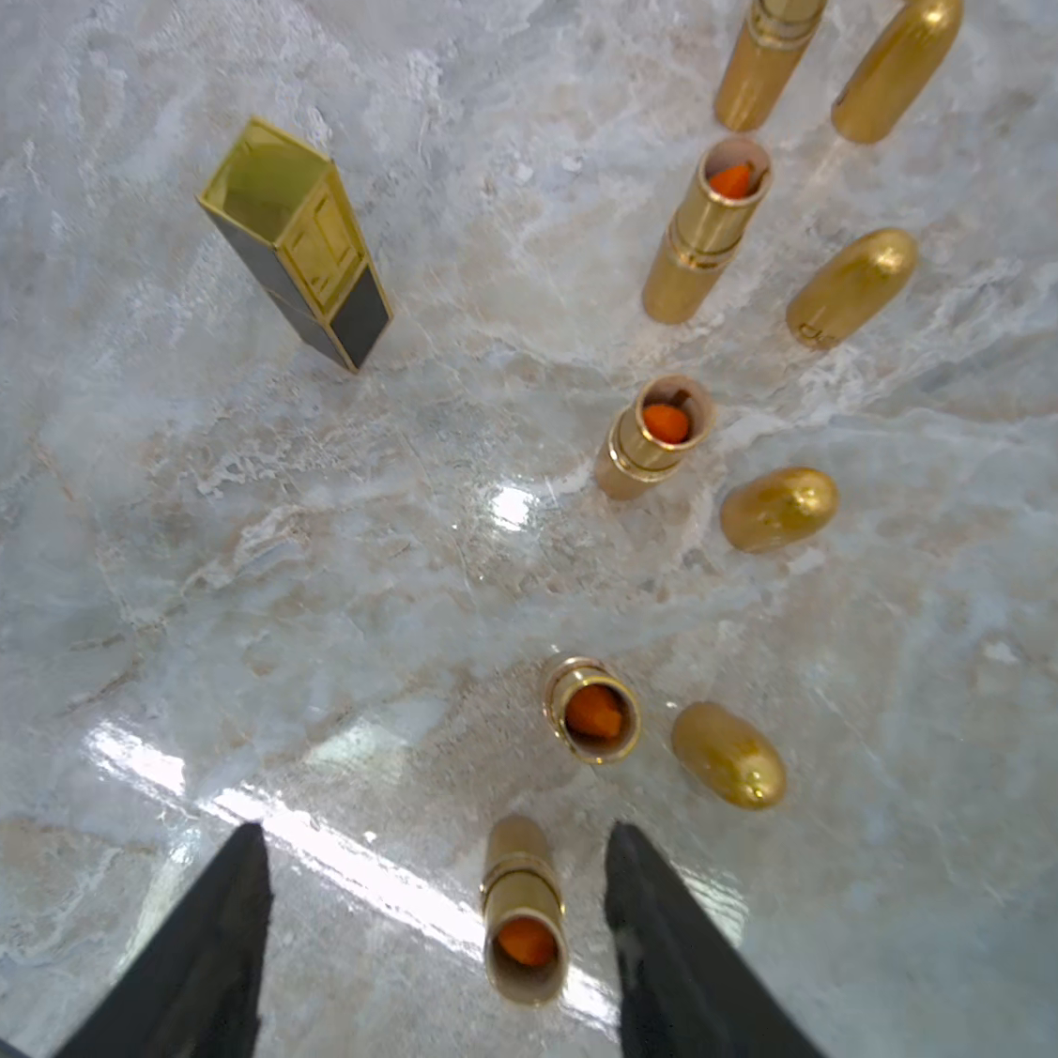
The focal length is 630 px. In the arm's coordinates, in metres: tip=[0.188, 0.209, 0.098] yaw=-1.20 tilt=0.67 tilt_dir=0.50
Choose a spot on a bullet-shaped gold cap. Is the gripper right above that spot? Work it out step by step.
Bullet-shaped gold cap: at (895, 69)
Where the gripper would land: (481, 747)
Error right in the picture: about 0.120 m
Error up in the picture: about 0.180 m
Picture right, in the arm's axes = (cos(yaw), sin(yaw)) = (cos(-1.20), sin(-1.20)) = (0.362, -0.932)
Picture up, in the arm's axes = (-sin(yaw), cos(yaw)) = (0.932, 0.362)
Move = error right * picture right + error up * picture up = 0.120 * (0.362, -0.932) + 0.180 * (0.932, 0.362) = (0.211, -0.047) m
Target = tip + move = (0.188, 0.209) + (0.211, -0.047) = (0.399, 0.162) m
Distance to move = sqrt(0.211^2 + (-0.047)^2) = 0.216 m
Lined up (within 0.02 m)? 0.216 >= 0.02, so no
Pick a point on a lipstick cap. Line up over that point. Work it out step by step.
Lipstick cap: at (776, 508)
Where the gripper would land: (481, 747)
Error right in the picture: about 0.076 m
Error up in the picture: about 0.060 m
Picture right, in the arm's axes = (cos(yaw), sin(yaw)) = (cos(-1.20), sin(-1.20)) = (0.362, -0.932)
Picture up, in the arm's axes = (-sin(yaw), cos(yaw)) = (0.932, 0.362)
Move = error right * picture right + error up * picture up = 0.076 * (0.362, -0.932) + 0.060 * (0.932, 0.362) = (0.083, -0.049) m
Target = tip + move = (0.188, 0.209) + (0.083, -0.049) = (0.271, 0.160) m
Distance to move = sqrt(0.083^2 + (-0.049)^2) = 0.096 m
Lined up to begin with (within 0.02 m)? 0.096 >= 0.02, so no
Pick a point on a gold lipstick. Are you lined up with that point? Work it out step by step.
Gold lipstick: at (782, 19)
Where the gripper would land: (481, 747)
Error right in the picture: about 0.083 m
Error up in the picture: about 0.182 m
Picture right, in the arm's axes = (cos(yaw), sin(yaw)) = (cos(-1.20), sin(-1.20)) = (0.362, -0.932)
Picture up, in the arm's axes = (-sin(yaw), cos(yaw)) = (0.932, 0.362)
Move = error right * picture right + error up * picture up = 0.083 * (0.362, -0.932) + 0.182 * (0.932, 0.362) = (0.200, -0.011) m
Target = tip + move = (0.188, 0.209) + (0.200, -0.011) = (0.388, 0.198) m
Distance to move = sqrt(0.200^2 + (-0.011)^2) = 0.200 m
Lined up (within 0.02 m)? 0.200 >= 0.02, so no
